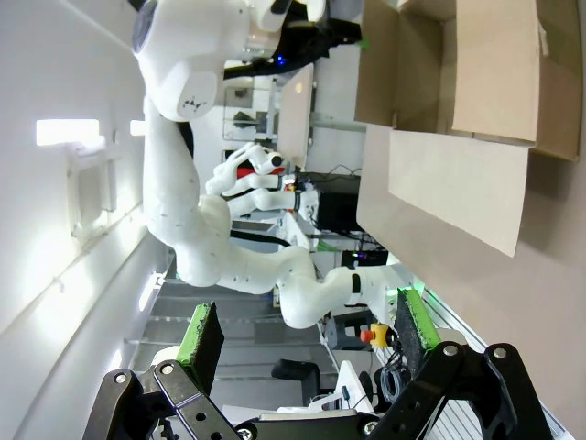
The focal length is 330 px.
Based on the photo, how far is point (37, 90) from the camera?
1601mm

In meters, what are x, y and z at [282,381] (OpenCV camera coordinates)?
(-0.116, 1.572, 3.140)

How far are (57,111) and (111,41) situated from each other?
3.935 ft

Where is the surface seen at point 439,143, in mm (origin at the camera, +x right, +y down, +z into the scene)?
(211, -120, 444)

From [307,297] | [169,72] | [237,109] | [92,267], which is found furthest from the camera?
[237,109]

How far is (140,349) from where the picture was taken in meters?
3.506

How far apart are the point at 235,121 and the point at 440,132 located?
4.892 meters

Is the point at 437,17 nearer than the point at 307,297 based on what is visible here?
Yes

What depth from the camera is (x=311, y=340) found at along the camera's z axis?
12.524 ft

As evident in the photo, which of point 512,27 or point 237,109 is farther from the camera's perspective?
point 237,109

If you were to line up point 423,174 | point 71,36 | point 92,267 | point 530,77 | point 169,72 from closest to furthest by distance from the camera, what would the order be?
point 530,77 < point 169,72 < point 423,174 < point 71,36 < point 92,267

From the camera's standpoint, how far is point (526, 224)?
387 millimetres

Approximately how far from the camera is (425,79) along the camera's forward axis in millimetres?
568

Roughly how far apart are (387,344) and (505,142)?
0.821 metres

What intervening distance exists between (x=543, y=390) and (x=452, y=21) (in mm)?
650

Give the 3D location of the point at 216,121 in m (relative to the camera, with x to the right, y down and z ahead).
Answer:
(-1.237, -1.673, 5.084)

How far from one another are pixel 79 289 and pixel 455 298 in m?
2.807

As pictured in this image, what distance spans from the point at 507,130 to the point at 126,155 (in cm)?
381.6

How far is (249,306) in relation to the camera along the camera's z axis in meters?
4.422

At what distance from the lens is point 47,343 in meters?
1.803

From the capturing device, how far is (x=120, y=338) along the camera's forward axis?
10.660ft

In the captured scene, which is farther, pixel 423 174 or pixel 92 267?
pixel 92 267

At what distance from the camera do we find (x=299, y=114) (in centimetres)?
189.2
